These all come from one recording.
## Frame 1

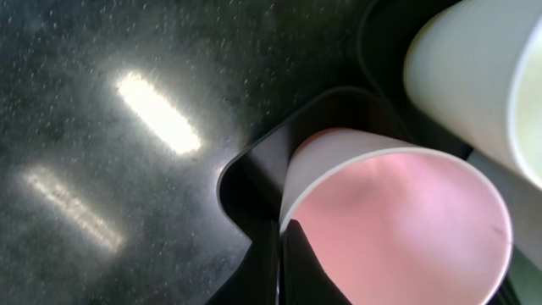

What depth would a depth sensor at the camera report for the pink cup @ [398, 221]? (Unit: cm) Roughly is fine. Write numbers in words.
fourteen centimetres
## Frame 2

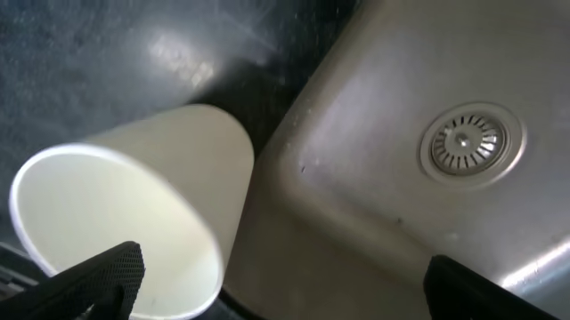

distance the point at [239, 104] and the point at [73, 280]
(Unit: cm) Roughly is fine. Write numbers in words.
eleven centimetres
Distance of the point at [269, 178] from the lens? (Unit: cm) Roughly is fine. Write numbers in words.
eighteen centimetres
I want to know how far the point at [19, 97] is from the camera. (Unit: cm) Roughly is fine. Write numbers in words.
eighteen centimetres
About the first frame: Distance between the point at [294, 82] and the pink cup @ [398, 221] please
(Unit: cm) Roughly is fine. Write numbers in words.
nine centimetres
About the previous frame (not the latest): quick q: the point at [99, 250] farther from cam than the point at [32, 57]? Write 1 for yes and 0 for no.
1
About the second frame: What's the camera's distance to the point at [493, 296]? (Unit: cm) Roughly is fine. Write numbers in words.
seven centimetres
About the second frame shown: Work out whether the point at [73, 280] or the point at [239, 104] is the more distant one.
the point at [239, 104]
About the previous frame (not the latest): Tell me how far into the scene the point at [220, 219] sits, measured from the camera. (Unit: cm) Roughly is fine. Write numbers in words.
eighteen centimetres
